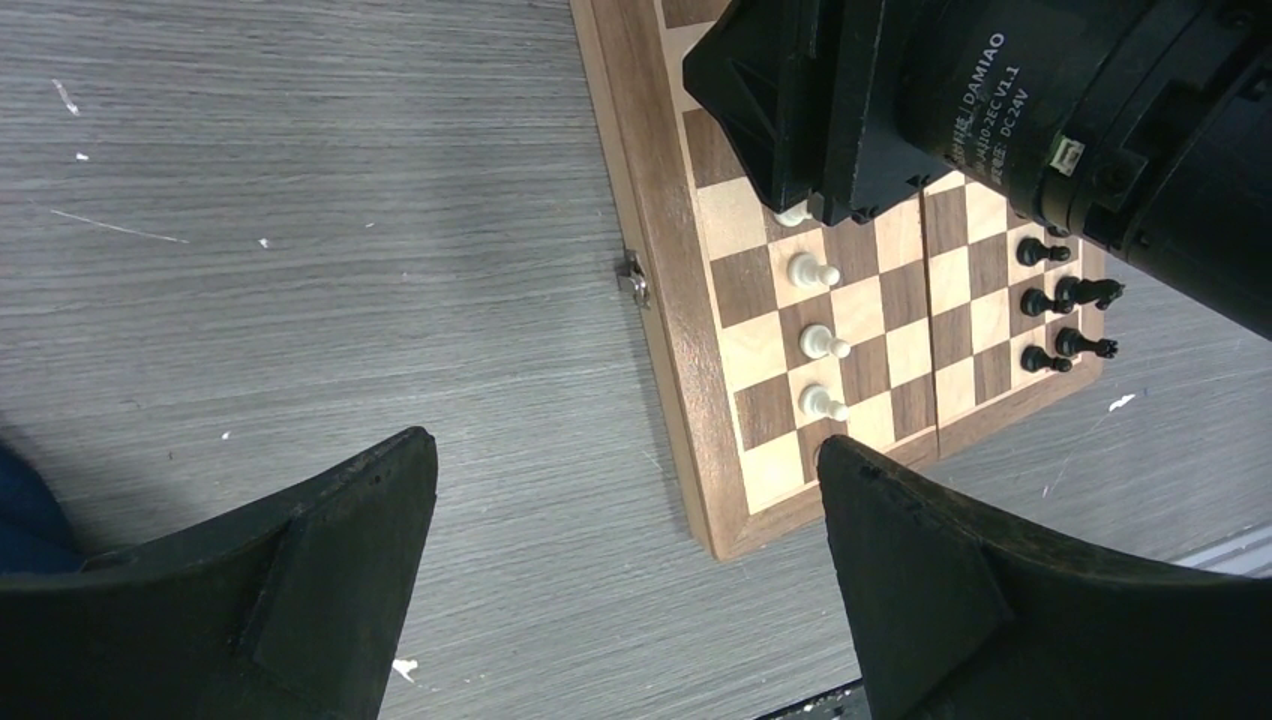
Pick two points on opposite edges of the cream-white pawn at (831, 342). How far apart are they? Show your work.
Actual span ≈ 2.2 cm
Edges: (800, 342), (848, 342)
Span in the image = 848 - 800 = 48 px
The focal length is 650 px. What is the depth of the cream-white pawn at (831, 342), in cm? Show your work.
Depth = focal length × actual span / span in the image = 650 × 2.2 / 48 = 29.8 cm
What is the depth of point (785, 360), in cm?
30.3
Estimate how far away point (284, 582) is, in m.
0.08
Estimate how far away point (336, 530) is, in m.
0.10
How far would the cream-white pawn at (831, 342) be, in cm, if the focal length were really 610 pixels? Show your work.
Depth = focal length × actual span / span in the image = 610 × 2.2 / 48 = 28.0 cm
